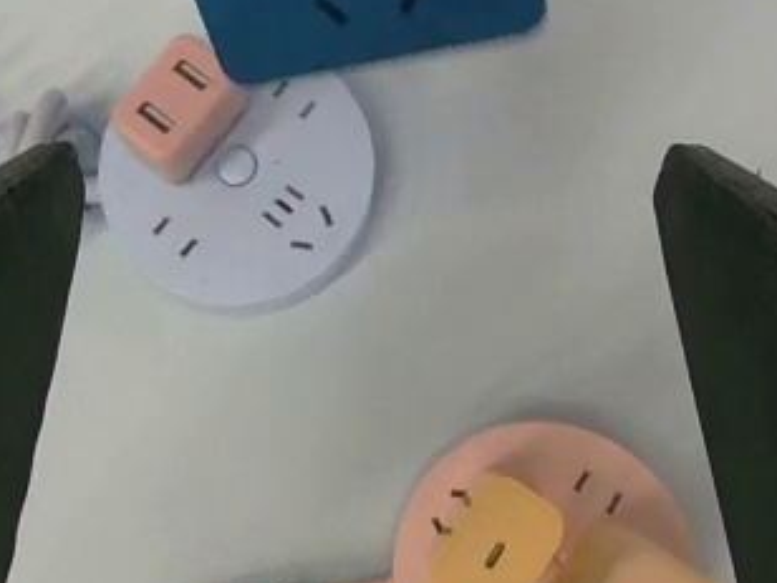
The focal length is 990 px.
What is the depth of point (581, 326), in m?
0.403
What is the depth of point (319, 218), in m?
0.403
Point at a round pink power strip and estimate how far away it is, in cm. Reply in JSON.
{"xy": [586, 470], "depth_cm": 35.8}
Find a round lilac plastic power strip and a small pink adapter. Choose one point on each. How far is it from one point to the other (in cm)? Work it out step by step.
Round lilac plastic power strip: at (238, 198), depth ~ 40.8 cm
Small pink adapter: at (175, 107), depth ~ 38.1 cm
Offset in the image plane ~ 4.2 cm
Depth offset = 40.8 - 38.1 = 2.7 cm
Distance = sqrt(offset in the image plane**2 + depth offset**2) = sqrt(4.2**2 + 2.7**2) = 5.0 cm
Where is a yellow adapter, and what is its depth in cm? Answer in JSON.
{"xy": [485, 559], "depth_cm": 30.5}
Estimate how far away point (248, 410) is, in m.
0.391
